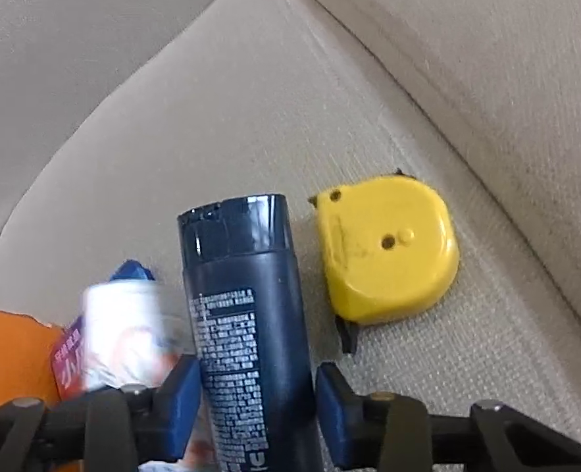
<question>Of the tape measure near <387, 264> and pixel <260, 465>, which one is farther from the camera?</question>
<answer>The tape measure near <387, 264> is the more distant one.</answer>
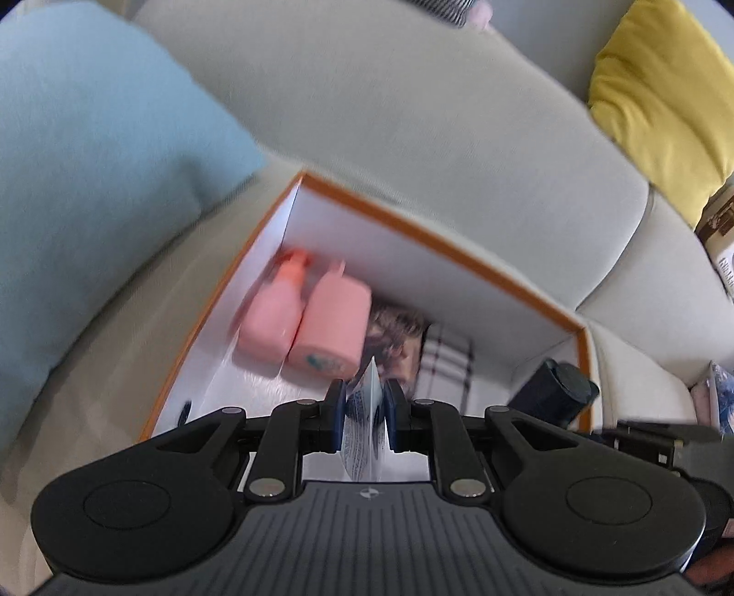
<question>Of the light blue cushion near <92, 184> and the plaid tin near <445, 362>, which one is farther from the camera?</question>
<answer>The plaid tin is the more distant one.</answer>
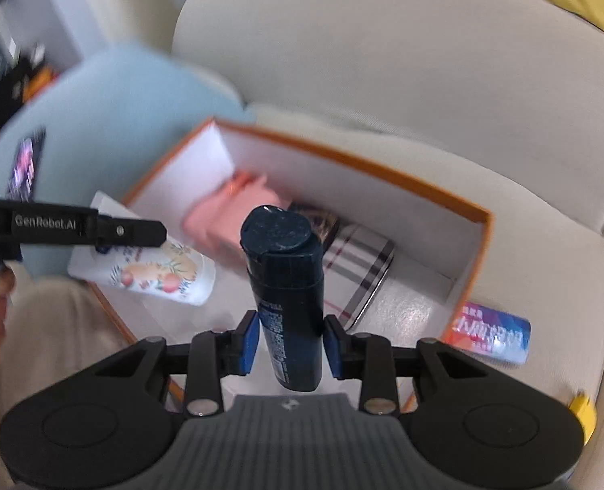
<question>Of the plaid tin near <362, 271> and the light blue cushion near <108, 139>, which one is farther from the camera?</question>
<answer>The light blue cushion is the more distant one.</answer>
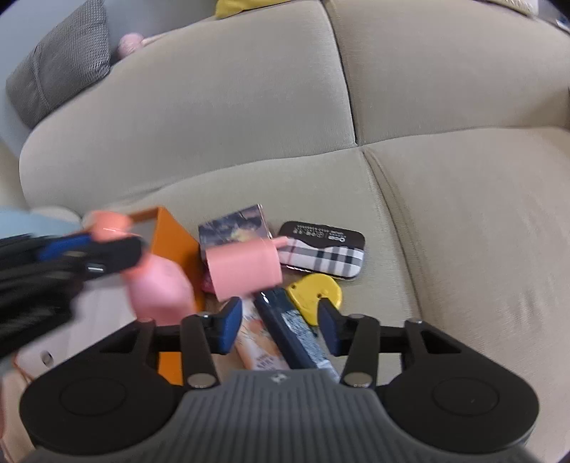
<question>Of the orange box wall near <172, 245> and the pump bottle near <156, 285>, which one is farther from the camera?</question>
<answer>The orange box wall is the more distant one.</answer>
